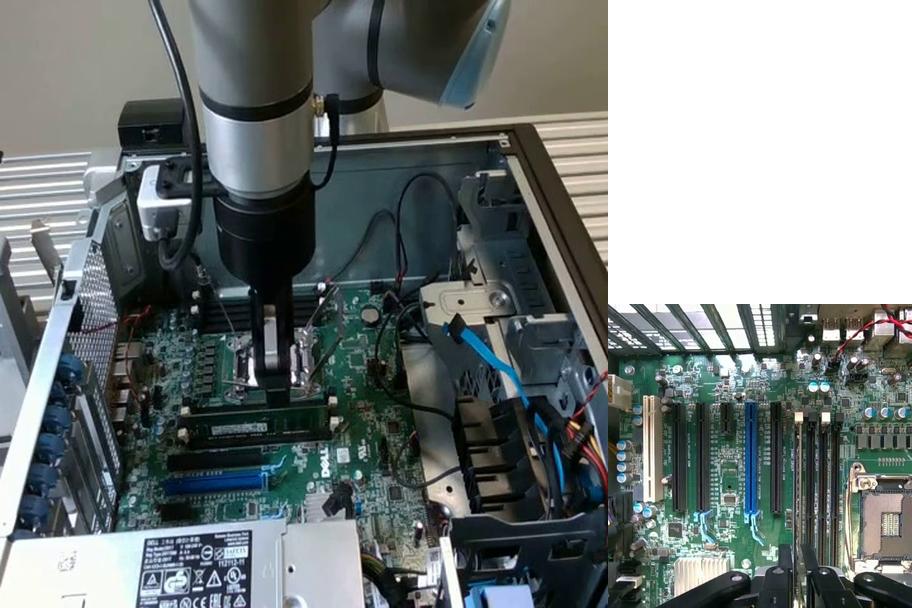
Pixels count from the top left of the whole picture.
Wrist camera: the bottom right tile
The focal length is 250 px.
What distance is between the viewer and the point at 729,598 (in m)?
0.088

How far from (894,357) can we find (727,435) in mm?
153

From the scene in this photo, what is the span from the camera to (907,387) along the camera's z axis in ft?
0.652

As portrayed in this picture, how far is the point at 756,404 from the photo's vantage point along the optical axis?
0.207m

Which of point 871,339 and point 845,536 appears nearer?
point 871,339

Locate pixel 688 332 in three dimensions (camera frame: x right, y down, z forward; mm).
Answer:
(-50, -88, 180)

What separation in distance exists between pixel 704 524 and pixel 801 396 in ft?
0.433

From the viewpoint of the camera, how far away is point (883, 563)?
0.198 metres

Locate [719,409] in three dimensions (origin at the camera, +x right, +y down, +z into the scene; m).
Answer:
(-0.034, -0.040, 0.215)

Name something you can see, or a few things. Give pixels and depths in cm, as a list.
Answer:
- ram [799,493]: 20.3 cm
- bare processor socket [890,518]: 19.9 cm

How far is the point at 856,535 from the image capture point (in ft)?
0.664

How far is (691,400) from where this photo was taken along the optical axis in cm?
21.7

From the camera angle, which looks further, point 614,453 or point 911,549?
point 614,453

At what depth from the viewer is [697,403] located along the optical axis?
0.677 feet

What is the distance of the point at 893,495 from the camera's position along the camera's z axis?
198mm

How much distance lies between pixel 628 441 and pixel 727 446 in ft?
0.279

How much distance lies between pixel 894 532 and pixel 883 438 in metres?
0.079
